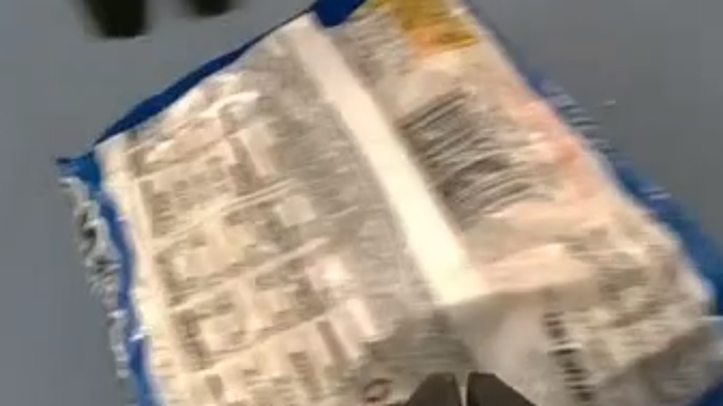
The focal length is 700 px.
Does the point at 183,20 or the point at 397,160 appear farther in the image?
the point at 183,20

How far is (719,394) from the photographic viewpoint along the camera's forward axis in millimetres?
109

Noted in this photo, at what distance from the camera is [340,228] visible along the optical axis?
130 mm

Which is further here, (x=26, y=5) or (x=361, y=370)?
(x=26, y=5)

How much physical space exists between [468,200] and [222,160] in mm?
54

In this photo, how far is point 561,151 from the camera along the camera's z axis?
12.7 cm

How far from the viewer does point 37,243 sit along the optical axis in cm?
19.5

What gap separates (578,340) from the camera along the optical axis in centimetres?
10.8

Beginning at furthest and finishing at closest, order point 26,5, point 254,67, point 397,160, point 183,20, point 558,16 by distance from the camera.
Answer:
point 26,5 → point 183,20 → point 558,16 → point 254,67 → point 397,160

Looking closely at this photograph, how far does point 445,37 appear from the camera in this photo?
0.476 feet

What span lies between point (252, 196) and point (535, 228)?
0.056 meters

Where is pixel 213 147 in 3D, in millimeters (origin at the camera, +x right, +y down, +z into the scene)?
(-31, -11, 150)

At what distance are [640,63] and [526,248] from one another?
0.328 feet

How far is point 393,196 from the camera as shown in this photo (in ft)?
0.427

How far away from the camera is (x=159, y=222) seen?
143 millimetres

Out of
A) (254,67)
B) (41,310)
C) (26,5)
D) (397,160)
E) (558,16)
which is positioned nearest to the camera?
(397,160)

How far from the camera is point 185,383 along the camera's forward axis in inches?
4.75

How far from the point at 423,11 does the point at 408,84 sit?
0.70 inches

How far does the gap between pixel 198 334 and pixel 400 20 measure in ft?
0.251

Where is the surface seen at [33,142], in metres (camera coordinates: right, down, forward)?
(-0.100, -0.018, 0.221)

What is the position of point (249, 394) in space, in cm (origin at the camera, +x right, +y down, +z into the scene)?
(-1.9, 3.2, 11.6)

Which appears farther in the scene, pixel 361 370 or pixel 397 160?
pixel 397 160
